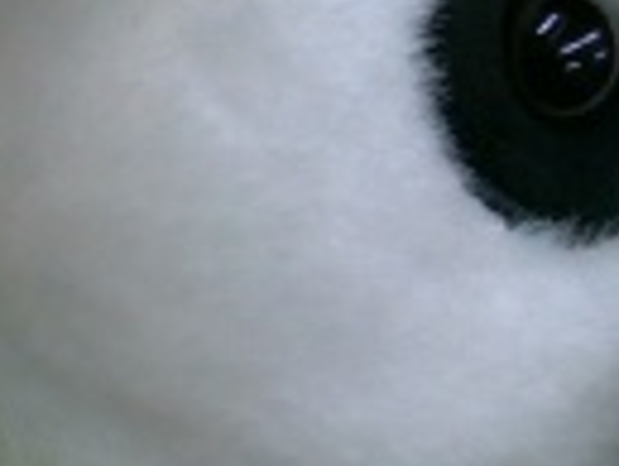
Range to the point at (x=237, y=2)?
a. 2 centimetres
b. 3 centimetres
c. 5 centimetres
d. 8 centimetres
d
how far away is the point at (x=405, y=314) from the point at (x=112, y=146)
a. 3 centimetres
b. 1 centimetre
a
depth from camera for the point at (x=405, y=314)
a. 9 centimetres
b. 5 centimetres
a
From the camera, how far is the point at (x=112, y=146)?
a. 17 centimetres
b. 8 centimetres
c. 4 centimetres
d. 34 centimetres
b
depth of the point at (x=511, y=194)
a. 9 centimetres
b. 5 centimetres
a
